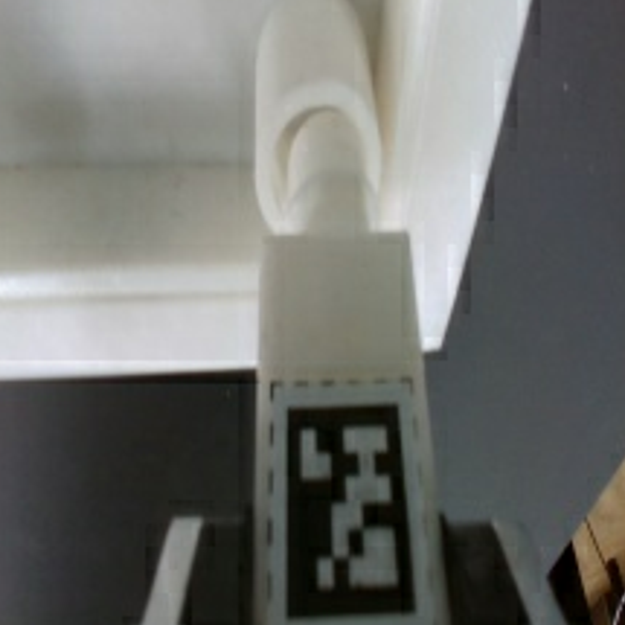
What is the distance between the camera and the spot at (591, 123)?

15.6 cm

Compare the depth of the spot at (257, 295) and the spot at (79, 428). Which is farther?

the spot at (79, 428)

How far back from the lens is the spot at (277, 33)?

12.2 cm

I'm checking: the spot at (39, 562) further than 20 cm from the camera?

yes

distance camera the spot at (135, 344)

14.3 cm

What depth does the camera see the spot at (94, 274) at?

13.4 cm

